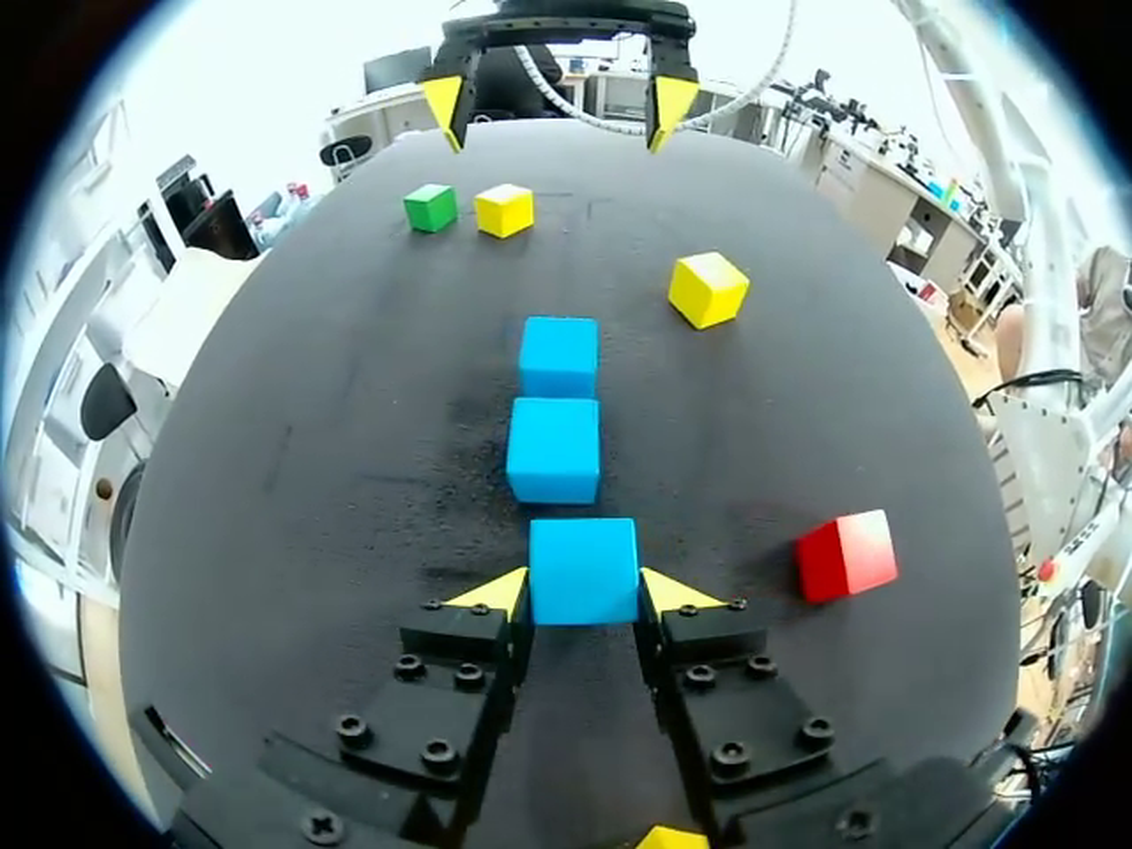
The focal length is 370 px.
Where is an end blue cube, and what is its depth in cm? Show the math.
Location: (584, 566)
Endpoints: (529, 572), (639, 572)
Size in pixels = 639 − 529 = 110 px
True size ≈ 3.0 cm
Depth = focal length × true size / size in pixels = 370 × 3.0 / 110 = 10.1 cm
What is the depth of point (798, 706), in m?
0.044
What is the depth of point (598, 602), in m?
0.093
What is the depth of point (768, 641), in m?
0.117
